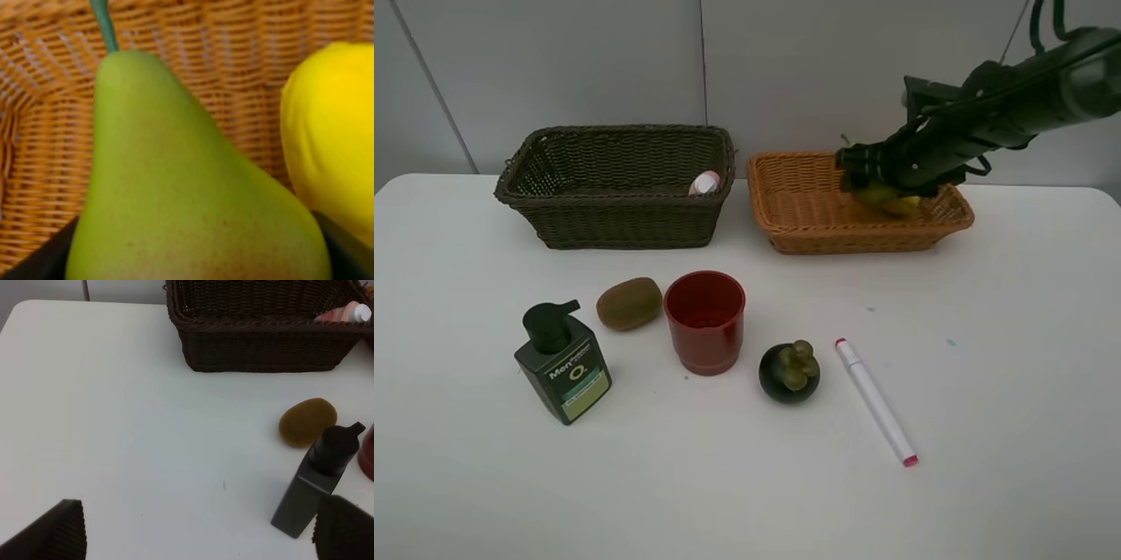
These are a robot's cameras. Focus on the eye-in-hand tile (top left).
* **depth at the spot at pixel (39, 266) (millimeters):** 98
* **the spot at pixel (61, 234) depth estimate (millimeters):** 113
* **estimated depth of the spot at pixel (33, 269) (millimeters):** 96
* **distance the spot at pixel (39, 266) to the spot at pixel (61, 234) (millimeters):** 16
